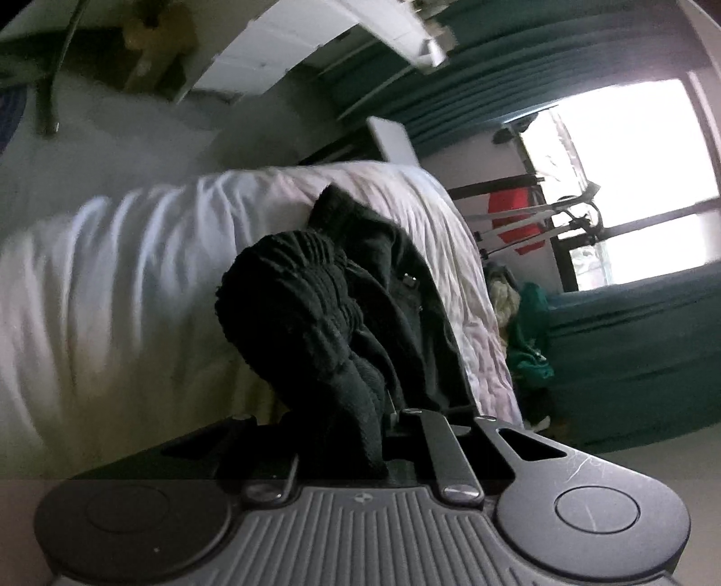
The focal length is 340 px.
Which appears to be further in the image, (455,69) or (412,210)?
(455,69)

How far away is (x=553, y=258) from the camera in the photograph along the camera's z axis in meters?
1.818

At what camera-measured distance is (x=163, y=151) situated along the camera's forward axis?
0.858 metres

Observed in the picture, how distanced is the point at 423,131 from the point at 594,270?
1.432 meters

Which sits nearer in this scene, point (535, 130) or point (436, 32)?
point (436, 32)

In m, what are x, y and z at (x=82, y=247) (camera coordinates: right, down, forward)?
(-0.198, -0.047, 0.171)

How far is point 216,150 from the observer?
3.438 ft

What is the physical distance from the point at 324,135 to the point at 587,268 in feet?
6.085

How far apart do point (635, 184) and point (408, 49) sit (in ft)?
5.308

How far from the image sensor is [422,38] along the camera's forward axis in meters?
1.125

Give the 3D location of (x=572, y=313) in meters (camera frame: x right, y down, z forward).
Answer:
(1.283, -0.012, 1.779)

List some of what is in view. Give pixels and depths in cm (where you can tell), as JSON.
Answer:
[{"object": "white duvet", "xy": [112, 293], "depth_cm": 18.3}, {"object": "stand", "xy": [526, 223], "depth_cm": 136.0}, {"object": "white desk", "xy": [280, 53], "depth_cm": 89.8}, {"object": "bright window", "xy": [631, 180]}]

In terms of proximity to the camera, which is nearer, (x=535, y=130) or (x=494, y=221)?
(x=494, y=221)

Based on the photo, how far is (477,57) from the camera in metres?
1.477

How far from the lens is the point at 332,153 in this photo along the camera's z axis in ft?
4.393

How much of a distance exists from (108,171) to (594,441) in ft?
10.315

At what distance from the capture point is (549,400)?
80.21 inches

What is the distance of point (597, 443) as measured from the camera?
197.9 centimetres
